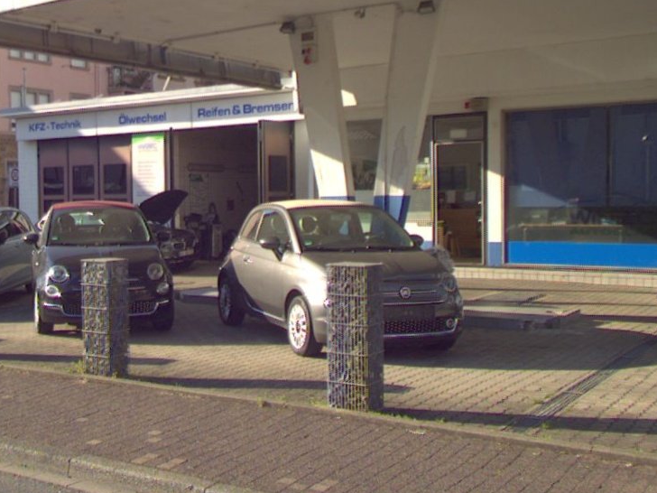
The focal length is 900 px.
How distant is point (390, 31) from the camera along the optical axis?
14067 millimetres

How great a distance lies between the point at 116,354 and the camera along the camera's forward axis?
749 centimetres

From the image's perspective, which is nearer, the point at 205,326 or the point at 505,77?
the point at 205,326

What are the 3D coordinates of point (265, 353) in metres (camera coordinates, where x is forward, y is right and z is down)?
(9.10, -0.63, 1.03)

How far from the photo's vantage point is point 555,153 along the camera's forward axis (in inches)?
681

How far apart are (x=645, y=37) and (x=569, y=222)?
3271mm

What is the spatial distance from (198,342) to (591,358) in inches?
148

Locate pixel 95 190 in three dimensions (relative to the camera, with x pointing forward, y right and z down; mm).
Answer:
(22923, -6050, -1420)

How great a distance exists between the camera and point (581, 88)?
16.7 meters

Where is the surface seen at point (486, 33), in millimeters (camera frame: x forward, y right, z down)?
(14845, 2368, -3222)

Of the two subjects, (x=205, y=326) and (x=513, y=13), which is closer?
(x=205, y=326)

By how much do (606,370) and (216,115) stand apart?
45.4 feet

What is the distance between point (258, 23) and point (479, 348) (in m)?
5.71

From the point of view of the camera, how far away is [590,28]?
14.9 m

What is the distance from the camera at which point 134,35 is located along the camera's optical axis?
517 inches

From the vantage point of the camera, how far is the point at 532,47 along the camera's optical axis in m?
16.5

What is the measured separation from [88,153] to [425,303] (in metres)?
16.1

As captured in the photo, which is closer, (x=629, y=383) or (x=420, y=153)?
(x=629, y=383)

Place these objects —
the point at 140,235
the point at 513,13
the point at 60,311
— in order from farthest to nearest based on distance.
1. the point at 513,13
2. the point at 140,235
3. the point at 60,311

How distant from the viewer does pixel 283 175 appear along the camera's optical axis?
66.9 feet

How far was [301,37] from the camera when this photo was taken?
12728 mm

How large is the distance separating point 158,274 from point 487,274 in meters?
8.47

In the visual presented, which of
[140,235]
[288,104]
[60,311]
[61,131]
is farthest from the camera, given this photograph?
[61,131]
